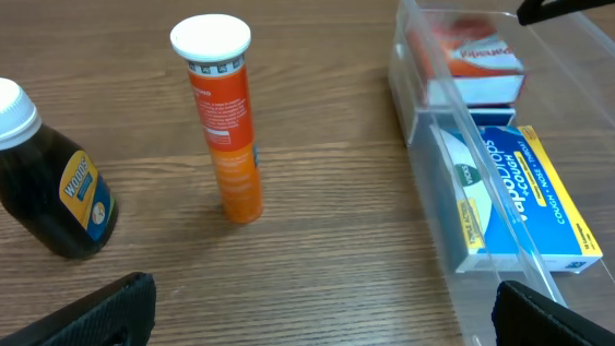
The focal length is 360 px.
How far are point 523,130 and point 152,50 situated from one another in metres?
0.374

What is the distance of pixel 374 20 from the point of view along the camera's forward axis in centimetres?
45.0

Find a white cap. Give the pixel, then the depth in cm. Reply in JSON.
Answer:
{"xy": [211, 38], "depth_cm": 15.4}

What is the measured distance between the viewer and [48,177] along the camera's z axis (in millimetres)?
186

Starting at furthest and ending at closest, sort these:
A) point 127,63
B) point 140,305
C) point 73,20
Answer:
point 73,20 > point 127,63 > point 140,305

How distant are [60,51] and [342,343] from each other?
1.341 feet

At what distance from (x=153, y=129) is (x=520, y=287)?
301mm

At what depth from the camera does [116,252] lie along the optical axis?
0.777 feet

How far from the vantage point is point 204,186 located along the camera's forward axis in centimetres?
27.3

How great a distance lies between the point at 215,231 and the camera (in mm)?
248

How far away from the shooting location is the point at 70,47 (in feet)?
1.289

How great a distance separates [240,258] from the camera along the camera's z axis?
23.6cm

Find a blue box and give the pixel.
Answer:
(519, 201)

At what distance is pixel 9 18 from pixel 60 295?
0.389 metres

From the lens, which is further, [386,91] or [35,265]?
[386,91]

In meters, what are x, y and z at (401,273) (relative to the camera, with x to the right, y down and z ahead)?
(0.061, 0.066, 0.230)

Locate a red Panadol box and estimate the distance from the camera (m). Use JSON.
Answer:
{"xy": [475, 58], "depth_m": 0.271}

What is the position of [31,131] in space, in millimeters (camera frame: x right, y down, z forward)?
(-131, -20, 173)

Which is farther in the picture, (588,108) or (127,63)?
(127,63)

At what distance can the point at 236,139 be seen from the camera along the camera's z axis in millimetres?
189
